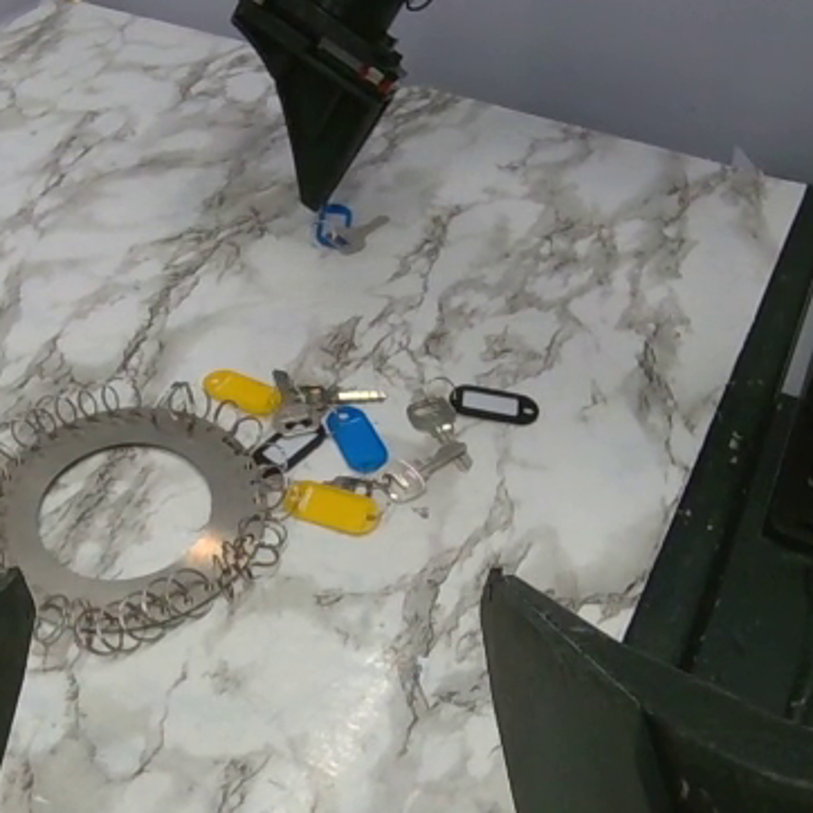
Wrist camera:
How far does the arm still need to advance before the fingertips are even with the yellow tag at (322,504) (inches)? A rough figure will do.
around 8 in
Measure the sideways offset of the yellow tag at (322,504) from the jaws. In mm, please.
22 mm to the right
